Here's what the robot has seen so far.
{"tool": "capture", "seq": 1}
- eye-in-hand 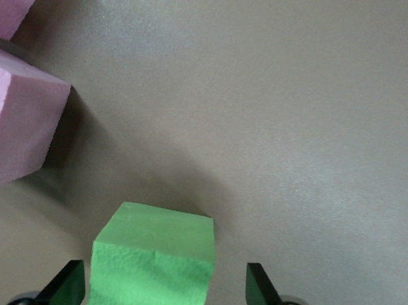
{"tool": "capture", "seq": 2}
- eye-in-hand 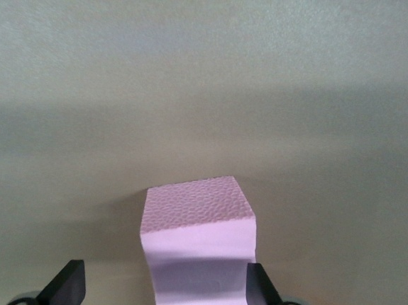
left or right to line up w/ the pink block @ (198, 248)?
right
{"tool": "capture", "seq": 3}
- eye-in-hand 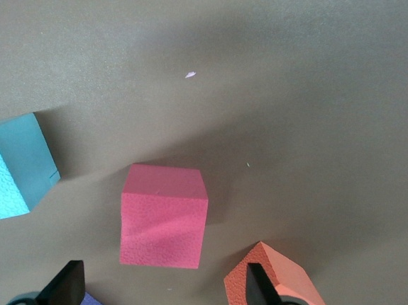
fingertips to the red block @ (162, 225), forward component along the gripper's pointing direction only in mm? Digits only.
33
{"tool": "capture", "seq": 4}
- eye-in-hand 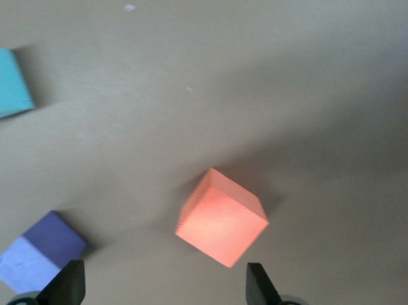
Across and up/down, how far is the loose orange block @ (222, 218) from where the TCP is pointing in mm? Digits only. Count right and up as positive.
[+46, +14]
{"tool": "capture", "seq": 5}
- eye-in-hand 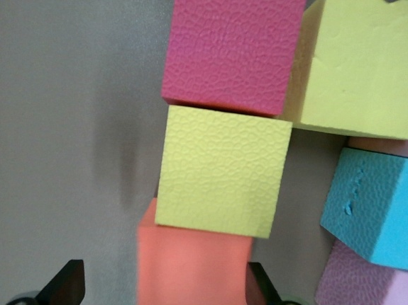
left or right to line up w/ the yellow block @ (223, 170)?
right
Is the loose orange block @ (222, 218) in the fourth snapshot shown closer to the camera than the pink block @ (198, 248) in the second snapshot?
no
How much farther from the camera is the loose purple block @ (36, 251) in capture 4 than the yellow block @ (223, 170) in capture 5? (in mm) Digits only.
139
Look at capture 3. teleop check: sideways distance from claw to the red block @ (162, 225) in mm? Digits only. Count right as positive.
-4
